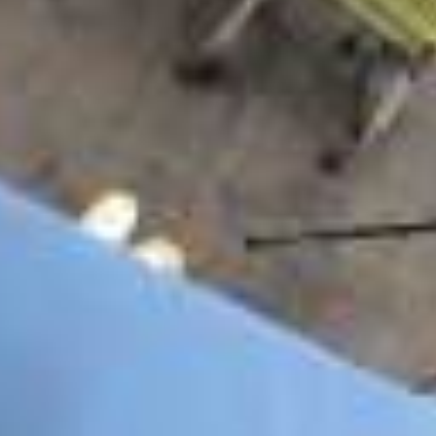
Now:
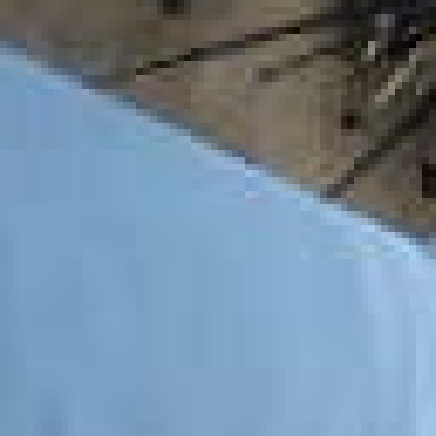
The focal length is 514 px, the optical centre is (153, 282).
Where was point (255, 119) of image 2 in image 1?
[396, 273]
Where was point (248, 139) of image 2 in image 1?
[390, 297]
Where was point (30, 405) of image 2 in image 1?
out of view
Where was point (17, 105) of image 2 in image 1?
[298, 391]
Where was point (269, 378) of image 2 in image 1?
out of view
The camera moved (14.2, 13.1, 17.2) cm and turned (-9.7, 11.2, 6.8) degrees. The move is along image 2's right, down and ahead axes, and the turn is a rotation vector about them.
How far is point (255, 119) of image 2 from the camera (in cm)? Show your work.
Match in image 1: (396, 273)
Lens distortion: too large to triangulate
Depth ≈ 155.4 cm
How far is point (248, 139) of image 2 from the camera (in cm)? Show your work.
Match in image 1: (390, 297)
Lens distortion: too large to triangulate
Depth ≈ 152.5 cm
